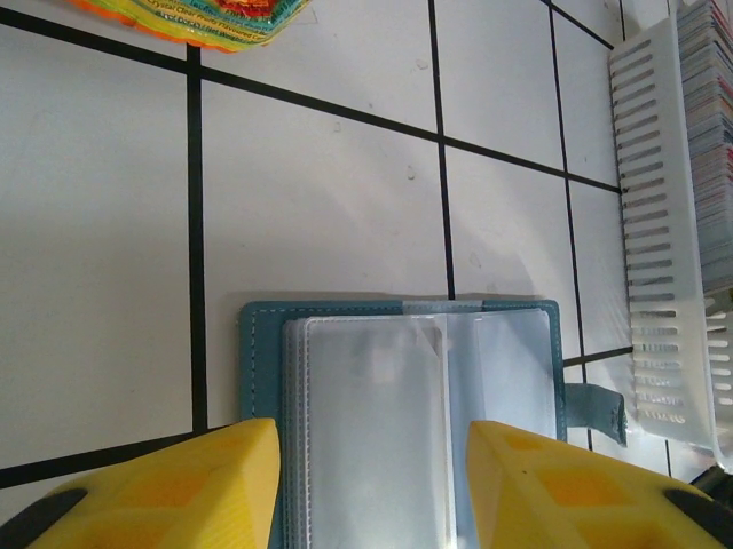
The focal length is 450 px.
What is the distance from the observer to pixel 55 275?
0.331ft

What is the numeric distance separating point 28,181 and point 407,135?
122mm

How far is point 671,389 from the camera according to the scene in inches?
10.01

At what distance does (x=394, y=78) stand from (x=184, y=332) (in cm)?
12.1

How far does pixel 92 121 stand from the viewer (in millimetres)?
108

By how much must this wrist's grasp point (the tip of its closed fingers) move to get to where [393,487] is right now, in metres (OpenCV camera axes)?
(0.008, 0.032, 0.047)

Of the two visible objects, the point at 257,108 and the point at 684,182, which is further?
the point at 684,182

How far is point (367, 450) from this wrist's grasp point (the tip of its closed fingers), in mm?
46

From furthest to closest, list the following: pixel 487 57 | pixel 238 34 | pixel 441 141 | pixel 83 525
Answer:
1. pixel 487 57
2. pixel 441 141
3. pixel 238 34
4. pixel 83 525

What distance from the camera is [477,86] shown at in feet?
0.671

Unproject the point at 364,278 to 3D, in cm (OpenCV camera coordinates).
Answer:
(0.0, 0.0, 15.5)

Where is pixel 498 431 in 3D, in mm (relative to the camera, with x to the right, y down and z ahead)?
(25, 29, 83)

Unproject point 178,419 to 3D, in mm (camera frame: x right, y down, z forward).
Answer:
(-47, 36, 114)

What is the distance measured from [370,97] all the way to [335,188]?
1.57 inches

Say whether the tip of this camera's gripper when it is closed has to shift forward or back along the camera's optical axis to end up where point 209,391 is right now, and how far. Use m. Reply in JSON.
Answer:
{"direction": "forward", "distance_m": 0.026}

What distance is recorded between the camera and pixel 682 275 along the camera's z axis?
0.820 feet

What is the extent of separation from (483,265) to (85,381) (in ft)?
0.492

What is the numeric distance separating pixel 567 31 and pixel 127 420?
0.296 metres

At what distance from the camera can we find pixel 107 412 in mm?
105

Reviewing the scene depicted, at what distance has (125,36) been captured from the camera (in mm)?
115

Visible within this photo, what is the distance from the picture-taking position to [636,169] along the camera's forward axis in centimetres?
27.6

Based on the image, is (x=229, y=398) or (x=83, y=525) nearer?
(x=83, y=525)

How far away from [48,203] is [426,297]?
0.121 meters

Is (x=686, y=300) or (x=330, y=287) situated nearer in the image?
(x=330, y=287)

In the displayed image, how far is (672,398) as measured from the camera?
254mm

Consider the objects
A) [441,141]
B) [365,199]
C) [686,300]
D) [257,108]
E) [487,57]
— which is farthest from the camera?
[686,300]

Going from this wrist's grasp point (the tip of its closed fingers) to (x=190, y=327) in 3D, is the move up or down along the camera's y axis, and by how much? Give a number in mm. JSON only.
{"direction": "up", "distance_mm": 21}
